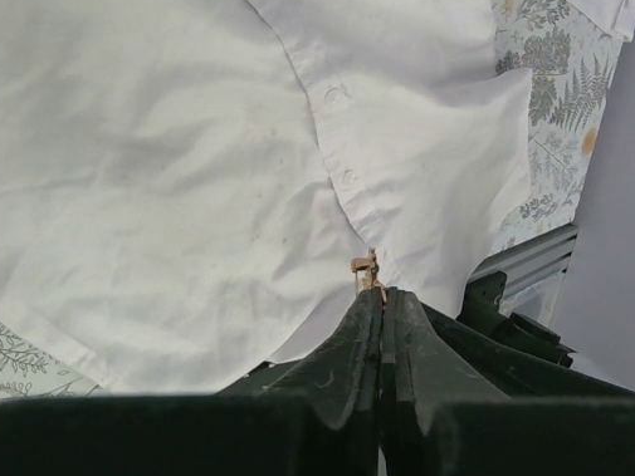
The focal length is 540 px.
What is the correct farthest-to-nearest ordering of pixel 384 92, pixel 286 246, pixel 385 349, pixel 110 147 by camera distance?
pixel 286 246, pixel 384 92, pixel 110 147, pixel 385 349

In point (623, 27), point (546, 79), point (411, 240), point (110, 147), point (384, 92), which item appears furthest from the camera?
point (623, 27)

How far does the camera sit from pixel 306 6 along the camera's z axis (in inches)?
13.01

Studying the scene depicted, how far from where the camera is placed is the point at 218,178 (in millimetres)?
336

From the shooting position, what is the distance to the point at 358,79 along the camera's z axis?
0.34 m

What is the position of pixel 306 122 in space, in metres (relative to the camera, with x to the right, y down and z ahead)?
(-0.006, -0.076, 0.359)

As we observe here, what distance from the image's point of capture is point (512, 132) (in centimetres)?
53.6

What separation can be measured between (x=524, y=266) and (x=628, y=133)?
240 mm

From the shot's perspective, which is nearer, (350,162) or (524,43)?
(350,162)

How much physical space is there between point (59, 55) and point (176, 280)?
14.3cm

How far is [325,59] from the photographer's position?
32.3 cm

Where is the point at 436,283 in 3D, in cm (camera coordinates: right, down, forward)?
(12.0, 4.5, 52.9)

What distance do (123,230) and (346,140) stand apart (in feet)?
0.52

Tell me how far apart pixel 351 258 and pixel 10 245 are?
23.4cm

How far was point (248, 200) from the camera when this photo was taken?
356 millimetres

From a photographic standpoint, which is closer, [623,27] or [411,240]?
[411,240]

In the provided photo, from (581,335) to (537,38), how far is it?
1.681 feet

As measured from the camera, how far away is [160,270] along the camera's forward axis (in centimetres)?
34.0

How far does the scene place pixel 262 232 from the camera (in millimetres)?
374

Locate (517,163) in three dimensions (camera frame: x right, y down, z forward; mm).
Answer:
(223, -83, 577)

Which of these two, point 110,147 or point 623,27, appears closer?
point 110,147

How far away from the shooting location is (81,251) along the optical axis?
30.6cm

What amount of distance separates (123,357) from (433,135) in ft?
0.90
